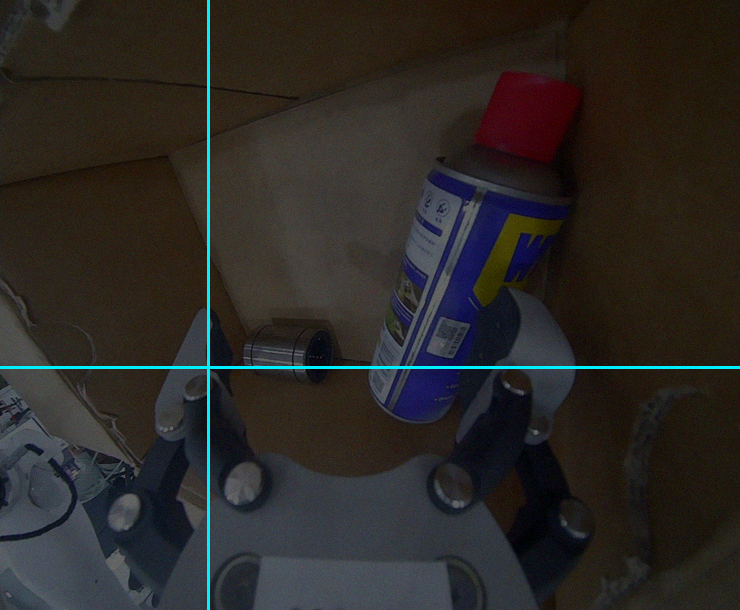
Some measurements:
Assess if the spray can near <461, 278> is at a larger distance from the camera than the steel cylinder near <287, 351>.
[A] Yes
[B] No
[B]
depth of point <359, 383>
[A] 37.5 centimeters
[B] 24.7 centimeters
[B]
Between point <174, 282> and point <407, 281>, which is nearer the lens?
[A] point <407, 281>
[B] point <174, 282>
[A]
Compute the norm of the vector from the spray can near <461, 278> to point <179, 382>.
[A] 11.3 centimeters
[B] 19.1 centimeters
[A]
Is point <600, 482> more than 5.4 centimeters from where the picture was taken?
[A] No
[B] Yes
[B]
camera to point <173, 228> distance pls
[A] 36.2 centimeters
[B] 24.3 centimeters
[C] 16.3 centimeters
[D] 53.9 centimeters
[B]
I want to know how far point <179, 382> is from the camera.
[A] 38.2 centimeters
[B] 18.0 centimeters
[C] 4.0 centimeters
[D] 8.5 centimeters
[D]
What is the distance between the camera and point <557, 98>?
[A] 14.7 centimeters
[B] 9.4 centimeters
[B]
